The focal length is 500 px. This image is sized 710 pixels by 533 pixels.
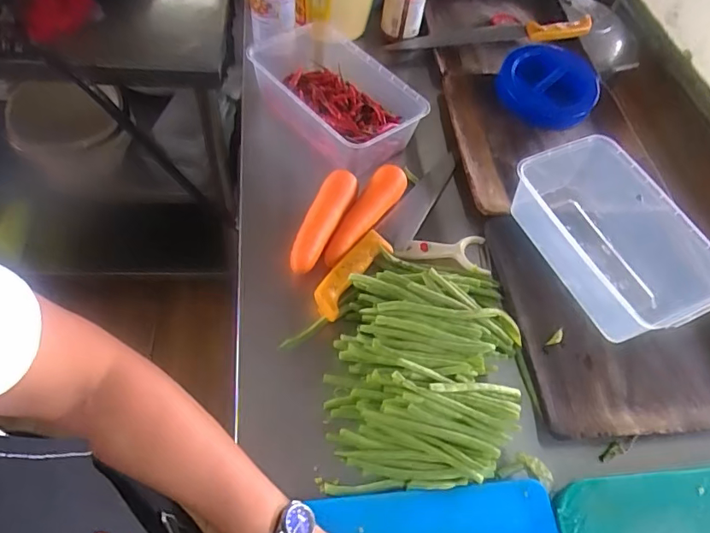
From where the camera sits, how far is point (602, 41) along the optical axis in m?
1.674

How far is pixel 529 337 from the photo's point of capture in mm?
596

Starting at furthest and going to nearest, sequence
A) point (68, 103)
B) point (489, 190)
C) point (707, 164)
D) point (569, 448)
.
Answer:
point (707, 164)
point (68, 103)
point (489, 190)
point (569, 448)

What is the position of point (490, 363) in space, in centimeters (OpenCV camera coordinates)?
(15.3, 10.9, 56.0)

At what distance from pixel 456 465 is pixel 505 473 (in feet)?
0.199

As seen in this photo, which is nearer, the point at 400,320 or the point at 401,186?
the point at 400,320

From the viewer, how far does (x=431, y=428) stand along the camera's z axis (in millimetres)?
501

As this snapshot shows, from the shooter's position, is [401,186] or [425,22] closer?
[401,186]

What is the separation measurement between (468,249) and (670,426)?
1.005ft

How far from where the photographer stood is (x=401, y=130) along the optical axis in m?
0.710

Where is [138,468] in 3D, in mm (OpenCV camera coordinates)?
(-152, 142, 346)

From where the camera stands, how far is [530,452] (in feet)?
1.748

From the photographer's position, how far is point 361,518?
0.462 meters

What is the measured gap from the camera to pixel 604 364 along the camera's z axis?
0.594 metres

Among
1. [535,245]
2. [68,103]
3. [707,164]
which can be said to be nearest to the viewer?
[535,245]

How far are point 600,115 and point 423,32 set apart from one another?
1.127 feet

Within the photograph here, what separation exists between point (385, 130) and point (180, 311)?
0.961m

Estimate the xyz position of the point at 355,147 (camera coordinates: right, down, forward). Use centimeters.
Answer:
(0.0, -15.9, 67.0)

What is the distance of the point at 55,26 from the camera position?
865 mm

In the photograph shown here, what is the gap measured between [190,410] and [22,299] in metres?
0.145

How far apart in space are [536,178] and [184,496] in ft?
2.029

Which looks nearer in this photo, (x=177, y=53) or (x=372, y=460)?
(x=372, y=460)

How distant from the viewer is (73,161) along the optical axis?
1.138m
